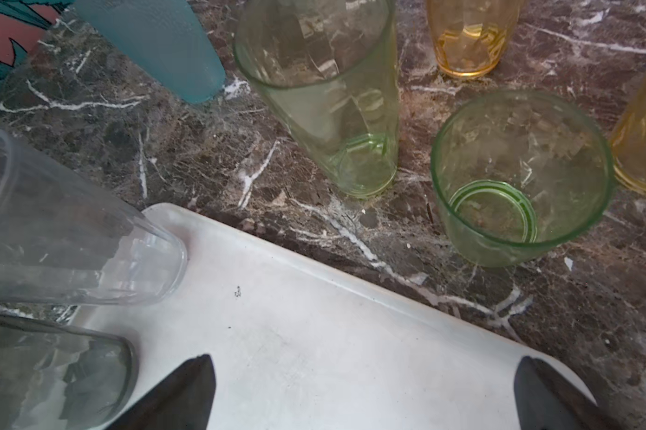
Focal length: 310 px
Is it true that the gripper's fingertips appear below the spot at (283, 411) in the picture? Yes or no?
No.
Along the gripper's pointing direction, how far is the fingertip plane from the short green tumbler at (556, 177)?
Approx. 114 mm.
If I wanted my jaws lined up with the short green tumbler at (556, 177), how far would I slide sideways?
Right: 118 mm.
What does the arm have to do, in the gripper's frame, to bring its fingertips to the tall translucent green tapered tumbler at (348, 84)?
Left: 7 mm, then up: 66 mm, then forward: 92 mm.
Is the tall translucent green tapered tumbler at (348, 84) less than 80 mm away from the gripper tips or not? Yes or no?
No.
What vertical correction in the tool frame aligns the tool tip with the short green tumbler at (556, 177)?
Up: 12 mm.
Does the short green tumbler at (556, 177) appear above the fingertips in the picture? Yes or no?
Yes.
